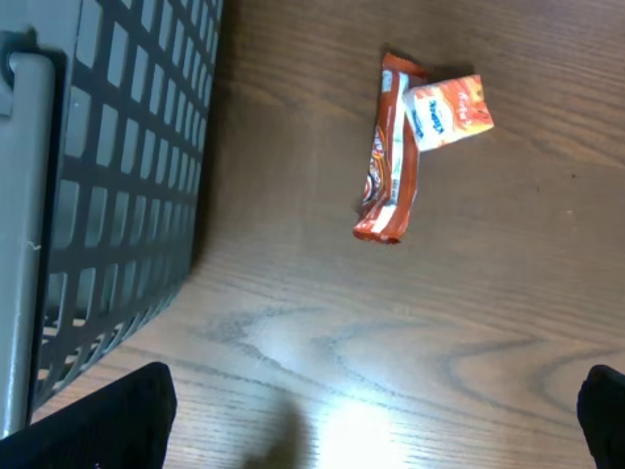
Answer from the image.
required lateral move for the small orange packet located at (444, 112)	right
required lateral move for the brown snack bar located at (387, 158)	right
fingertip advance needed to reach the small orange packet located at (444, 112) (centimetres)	30.2
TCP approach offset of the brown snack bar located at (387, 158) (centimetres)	30.1
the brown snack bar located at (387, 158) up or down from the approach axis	down
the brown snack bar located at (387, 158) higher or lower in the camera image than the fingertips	higher
